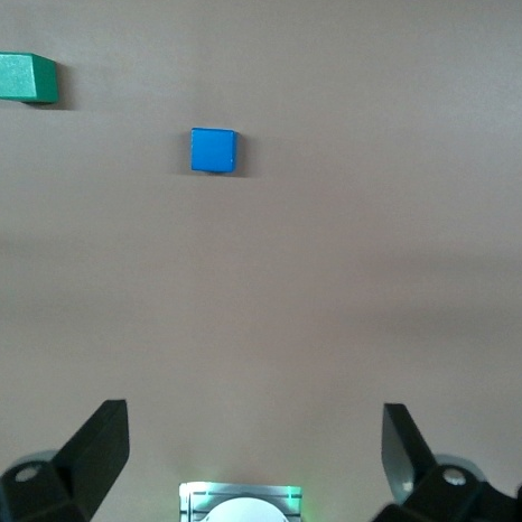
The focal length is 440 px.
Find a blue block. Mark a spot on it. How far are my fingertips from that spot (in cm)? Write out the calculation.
Where the fingertips would meet: at (259, 412), depth ≈ 16.4 cm
Blue block: at (212, 146), depth ≈ 50.8 cm
Ahead = object depth - fingertip depth = 50.8 - 16.4 = 34.4 cm
Right of the fingertips ≈ -7.8 cm
Down from the fingertips ≈ -18.7 cm
Straight-line distance = √(ahead² + right² + down²) = √(34.4² + (-7.8)² + (-18.7)²) = 39.9 cm
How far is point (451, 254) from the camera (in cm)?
60.5
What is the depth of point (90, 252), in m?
0.593
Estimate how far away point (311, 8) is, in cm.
52.6
